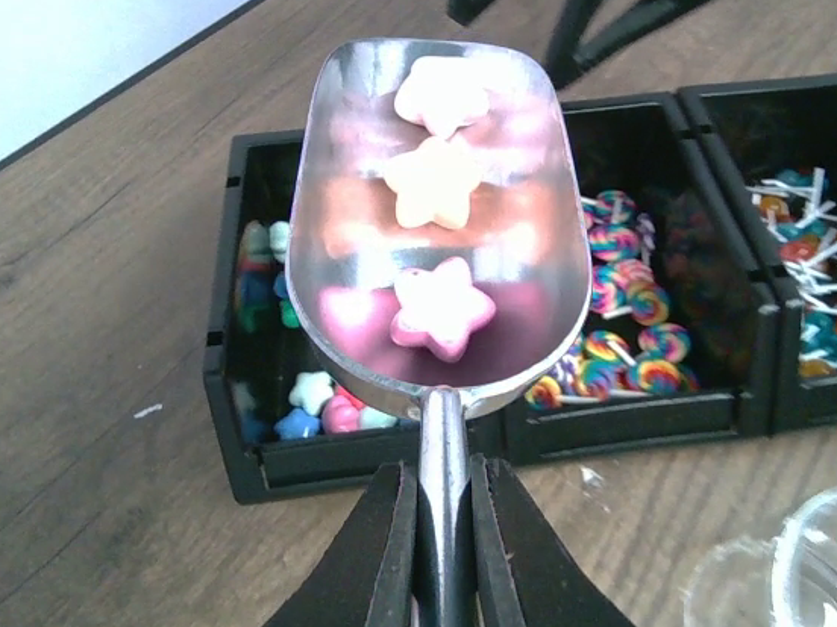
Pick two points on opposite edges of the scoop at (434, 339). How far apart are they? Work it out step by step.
Physical size ≈ 4.5 cm
Edges: (310, 339), (573, 339)
Size in the image = 573 - 310 = 263 px
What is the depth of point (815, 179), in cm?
34.8
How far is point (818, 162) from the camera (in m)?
0.365
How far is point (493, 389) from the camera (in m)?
0.097
